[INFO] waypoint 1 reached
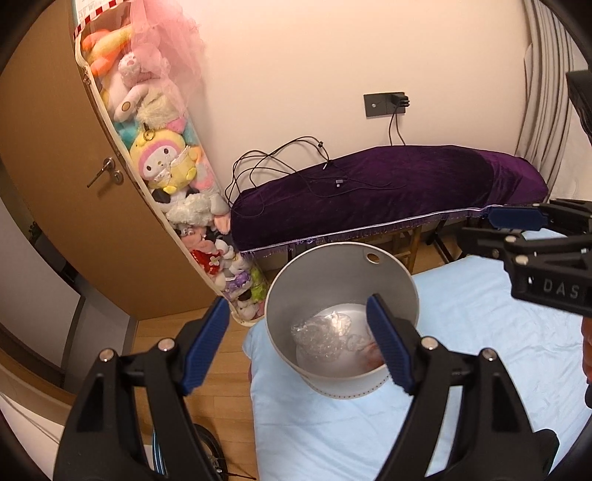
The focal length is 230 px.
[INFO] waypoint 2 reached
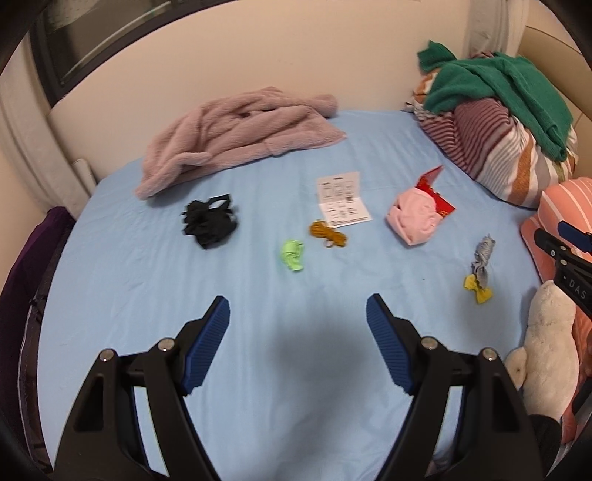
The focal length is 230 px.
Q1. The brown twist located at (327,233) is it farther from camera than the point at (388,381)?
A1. Yes

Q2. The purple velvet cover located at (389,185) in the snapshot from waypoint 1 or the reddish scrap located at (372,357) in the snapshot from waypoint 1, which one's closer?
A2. reddish scrap

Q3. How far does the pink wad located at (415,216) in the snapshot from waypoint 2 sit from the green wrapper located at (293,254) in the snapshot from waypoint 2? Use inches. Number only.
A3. 8.4

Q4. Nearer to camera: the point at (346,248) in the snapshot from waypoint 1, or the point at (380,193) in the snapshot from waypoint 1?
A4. point at (346,248) in the snapshot from waypoint 1

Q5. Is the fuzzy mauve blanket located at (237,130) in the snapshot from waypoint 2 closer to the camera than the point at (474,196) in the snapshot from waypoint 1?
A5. Yes

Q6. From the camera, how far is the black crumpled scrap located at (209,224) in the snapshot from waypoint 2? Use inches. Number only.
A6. 14.7

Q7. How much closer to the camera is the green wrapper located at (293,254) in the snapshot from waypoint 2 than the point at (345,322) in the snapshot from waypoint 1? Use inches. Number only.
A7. 6.0

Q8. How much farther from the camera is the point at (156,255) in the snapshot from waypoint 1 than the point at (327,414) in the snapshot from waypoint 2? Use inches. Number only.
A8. 26.7

